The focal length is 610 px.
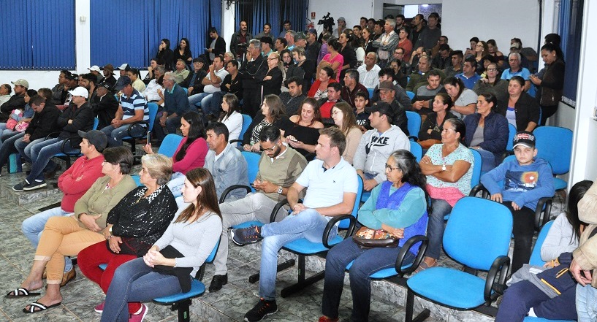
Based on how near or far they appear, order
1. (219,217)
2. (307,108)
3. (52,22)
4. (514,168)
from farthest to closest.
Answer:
(52,22) > (307,108) > (514,168) > (219,217)

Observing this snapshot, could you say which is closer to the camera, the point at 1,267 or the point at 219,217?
the point at 219,217

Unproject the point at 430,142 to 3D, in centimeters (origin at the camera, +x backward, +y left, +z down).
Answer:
(-582, -126, -18)

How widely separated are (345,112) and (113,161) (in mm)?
2211

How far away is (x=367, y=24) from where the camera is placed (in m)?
12.4

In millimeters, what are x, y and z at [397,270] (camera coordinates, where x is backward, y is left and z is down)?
(-3713, -603, 671)

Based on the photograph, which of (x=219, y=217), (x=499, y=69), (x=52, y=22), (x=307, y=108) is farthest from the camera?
(x=52, y=22)

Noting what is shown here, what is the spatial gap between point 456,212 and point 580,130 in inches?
75.3

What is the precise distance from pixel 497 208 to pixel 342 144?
4.16 feet

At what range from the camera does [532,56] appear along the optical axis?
9.35m

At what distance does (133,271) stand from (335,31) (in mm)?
12234

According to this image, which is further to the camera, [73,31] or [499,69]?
[73,31]

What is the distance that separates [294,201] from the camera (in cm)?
459

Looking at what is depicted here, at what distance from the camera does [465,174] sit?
4.62m

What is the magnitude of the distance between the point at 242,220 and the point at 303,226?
750 mm

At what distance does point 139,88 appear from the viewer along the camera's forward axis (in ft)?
33.8

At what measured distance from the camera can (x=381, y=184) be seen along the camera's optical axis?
13.6 feet

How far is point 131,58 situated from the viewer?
13.4 meters

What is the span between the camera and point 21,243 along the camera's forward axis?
18.3 feet

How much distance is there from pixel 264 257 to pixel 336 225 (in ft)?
1.86

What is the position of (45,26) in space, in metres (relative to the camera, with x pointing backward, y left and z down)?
(-12.10, 5.04, -2.68)

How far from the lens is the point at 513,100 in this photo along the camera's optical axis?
6.23 m

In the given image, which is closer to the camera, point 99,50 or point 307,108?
point 307,108
